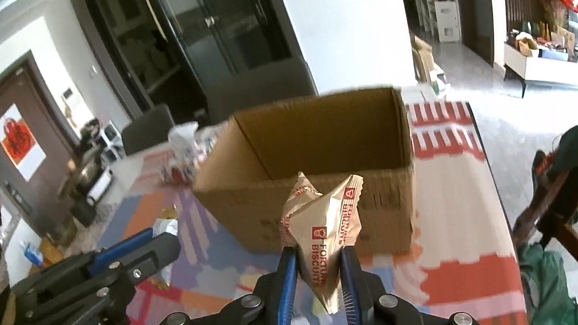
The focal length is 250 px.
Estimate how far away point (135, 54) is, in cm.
194.3
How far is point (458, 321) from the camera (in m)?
0.060
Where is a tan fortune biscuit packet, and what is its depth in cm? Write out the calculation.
Position in the image: (318, 222)
Opposite edges: (280, 226), (346, 245)
Size in pixels = √((346 - 280)² + (245 - 226)²) = 69 px
True size ≈ 3.2 cm
Depth = focal length × true size / size in pixels = 250 × 3.2 / 69 = 11.6 cm
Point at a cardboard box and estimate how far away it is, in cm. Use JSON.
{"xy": [331, 138], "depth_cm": 34.6}
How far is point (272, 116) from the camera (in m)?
0.333
